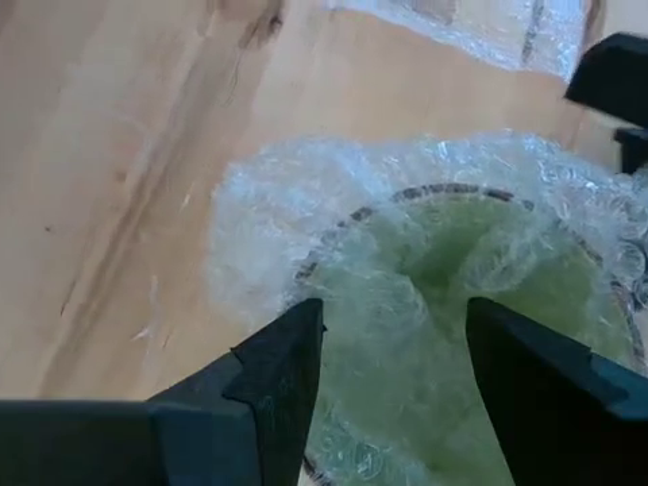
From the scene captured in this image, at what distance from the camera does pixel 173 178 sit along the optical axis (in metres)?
0.207

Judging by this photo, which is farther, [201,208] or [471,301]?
[201,208]

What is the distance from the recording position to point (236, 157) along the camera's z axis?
0.694 feet

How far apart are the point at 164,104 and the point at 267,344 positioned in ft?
0.566

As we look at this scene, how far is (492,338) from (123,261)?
16.5cm

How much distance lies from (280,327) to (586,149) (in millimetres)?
208

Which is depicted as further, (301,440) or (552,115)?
(552,115)

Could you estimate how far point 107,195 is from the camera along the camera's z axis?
0.670 ft

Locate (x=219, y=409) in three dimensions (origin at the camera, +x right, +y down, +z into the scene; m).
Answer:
(-0.014, 0.022, 0.057)

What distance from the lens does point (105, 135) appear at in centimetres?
21.0

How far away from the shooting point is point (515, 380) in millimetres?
80

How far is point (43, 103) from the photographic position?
0.694 ft

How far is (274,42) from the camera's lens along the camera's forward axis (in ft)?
0.739

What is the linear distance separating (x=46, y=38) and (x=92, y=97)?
39 millimetres

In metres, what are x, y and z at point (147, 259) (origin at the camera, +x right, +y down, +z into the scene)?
(-0.079, 0.008, 0.199)

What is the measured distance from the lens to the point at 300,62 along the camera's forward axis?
0.735ft

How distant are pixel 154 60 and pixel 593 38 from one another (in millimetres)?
236

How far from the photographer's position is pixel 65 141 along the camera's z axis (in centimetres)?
20.8

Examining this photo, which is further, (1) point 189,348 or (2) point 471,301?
(1) point 189,348

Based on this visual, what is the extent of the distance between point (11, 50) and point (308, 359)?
22.6cm

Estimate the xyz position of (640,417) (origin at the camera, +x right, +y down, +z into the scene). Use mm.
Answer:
(40, 22, 52)
